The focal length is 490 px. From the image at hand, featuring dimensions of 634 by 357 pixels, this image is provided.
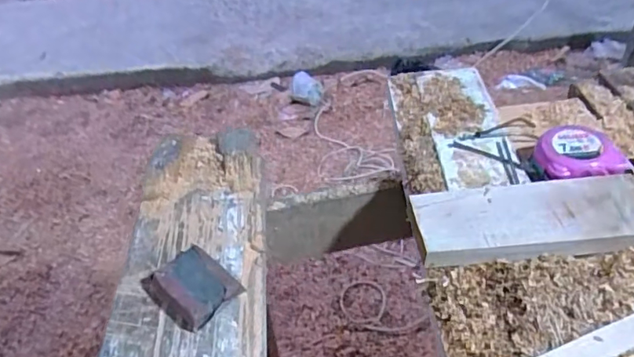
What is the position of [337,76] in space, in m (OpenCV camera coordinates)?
(0.079, -0.422, 2.014)

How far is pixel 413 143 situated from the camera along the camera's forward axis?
2.040 ft

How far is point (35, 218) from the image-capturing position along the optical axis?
57.53 inches

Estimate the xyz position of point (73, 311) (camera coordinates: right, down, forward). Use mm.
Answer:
(-589, 319, 1179)

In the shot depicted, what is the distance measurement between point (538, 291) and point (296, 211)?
1.012ft

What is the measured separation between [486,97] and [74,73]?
184.6 centimetres

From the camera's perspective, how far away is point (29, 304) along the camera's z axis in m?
1.180

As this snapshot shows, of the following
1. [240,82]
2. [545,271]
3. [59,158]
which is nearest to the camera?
[545,271]

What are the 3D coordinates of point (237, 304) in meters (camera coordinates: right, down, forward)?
(-0.073, 0.114, 0.449)

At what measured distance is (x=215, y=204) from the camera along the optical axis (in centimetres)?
55.7

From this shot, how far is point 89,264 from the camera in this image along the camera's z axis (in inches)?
49.92

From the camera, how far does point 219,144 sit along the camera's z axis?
61.5 centimetres

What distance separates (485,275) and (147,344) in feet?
1.004

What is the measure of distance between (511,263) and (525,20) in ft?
5.412

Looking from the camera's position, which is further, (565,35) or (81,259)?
(565,35)

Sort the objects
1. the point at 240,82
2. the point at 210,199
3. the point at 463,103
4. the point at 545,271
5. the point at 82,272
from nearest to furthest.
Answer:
the point at 545,271 < the point at 210,199 < the point at 463,103 < the point at 82,272 < the point at 240,82

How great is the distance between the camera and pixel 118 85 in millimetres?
1994

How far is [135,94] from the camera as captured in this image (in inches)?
78.67

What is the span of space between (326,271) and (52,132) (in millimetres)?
1311

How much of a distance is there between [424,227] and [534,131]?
0.850 feet

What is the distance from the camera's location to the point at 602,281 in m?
0.442

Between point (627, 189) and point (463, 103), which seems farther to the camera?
point (463, 103)
